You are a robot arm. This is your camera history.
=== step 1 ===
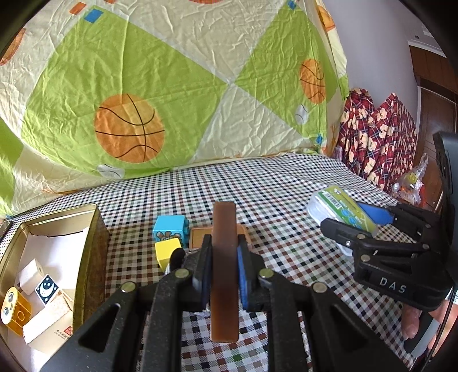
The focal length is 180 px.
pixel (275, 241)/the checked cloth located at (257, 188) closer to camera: pixel (275, 241)
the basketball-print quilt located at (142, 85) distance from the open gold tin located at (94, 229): 0.28 meters
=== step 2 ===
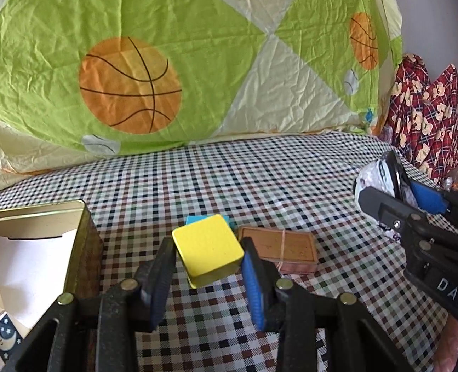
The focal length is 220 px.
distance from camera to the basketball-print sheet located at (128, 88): 0.27 meters
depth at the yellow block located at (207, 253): 0.10 meters
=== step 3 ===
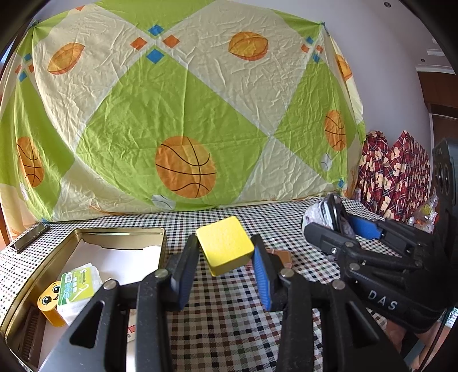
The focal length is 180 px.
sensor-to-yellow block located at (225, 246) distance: 0.10 meters
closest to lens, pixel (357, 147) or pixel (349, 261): pixel (349, 261)
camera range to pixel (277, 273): 0.08 meters
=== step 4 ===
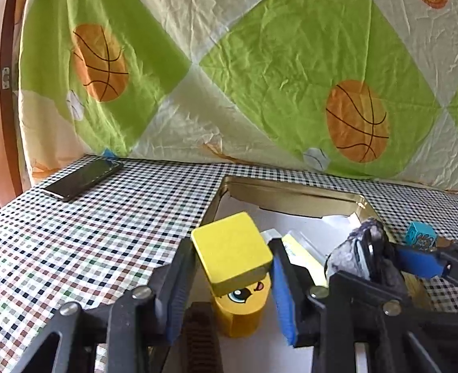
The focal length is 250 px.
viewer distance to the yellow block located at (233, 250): 0.11 meters
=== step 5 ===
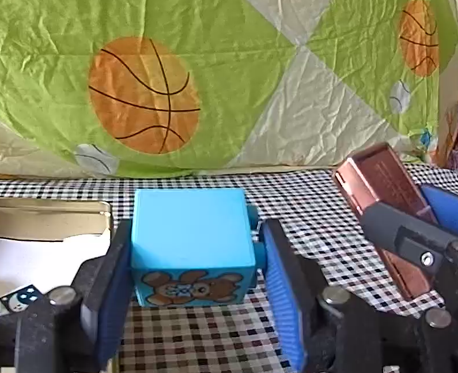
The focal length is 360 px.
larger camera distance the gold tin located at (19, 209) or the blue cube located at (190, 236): the gold tin
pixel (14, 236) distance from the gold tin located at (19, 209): 0.03 meters
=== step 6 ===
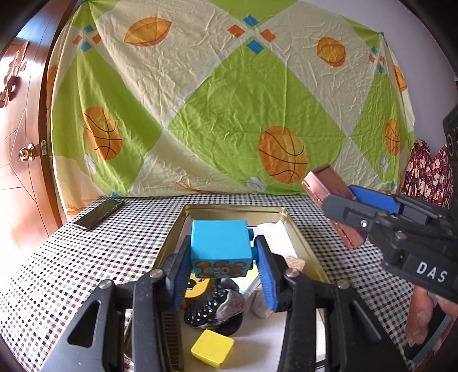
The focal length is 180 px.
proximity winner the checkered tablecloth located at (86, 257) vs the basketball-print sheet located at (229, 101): the checkered tablecloth
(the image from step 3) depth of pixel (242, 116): 0.43 meters
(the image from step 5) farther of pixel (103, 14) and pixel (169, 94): pixel (169, 94)
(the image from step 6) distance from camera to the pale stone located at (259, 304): 0.16 meters
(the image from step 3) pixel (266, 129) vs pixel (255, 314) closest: pixel (255, 314)
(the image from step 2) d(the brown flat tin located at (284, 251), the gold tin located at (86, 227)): 0.17 meters
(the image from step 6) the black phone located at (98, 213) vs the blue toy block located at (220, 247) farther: the black phone
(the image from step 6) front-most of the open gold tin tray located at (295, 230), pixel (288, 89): the open gold tin tray located at (295, 230)
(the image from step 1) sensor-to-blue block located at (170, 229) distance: 0.20 meters
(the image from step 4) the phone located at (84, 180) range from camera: 0.37 meters
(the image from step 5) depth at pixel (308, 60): 0.52 meters
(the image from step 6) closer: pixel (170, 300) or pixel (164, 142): pixel (170, 300)
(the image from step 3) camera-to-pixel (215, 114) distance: 0.41 meters
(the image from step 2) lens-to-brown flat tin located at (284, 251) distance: 0.18 meters
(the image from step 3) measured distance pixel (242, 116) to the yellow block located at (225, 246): 0.41 meters
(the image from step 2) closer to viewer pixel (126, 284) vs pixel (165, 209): pixel (126, 284)
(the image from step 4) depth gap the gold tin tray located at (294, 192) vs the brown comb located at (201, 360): 0.20 meters
